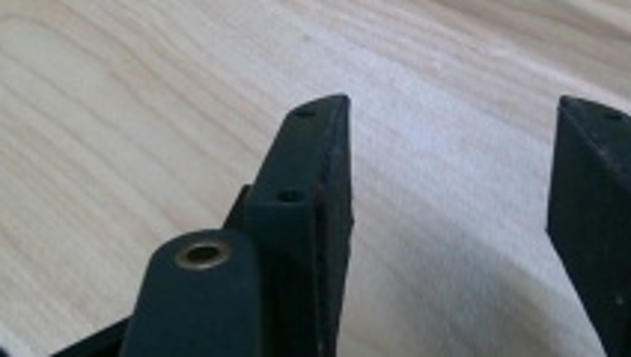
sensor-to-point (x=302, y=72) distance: 6 inches.
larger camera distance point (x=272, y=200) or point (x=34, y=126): Point (x=34, y=126).
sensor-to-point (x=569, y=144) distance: 4 inches.
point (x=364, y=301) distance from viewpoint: 5 inches.
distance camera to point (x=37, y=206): 6 inches.
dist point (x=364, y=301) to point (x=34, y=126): 3 inches.
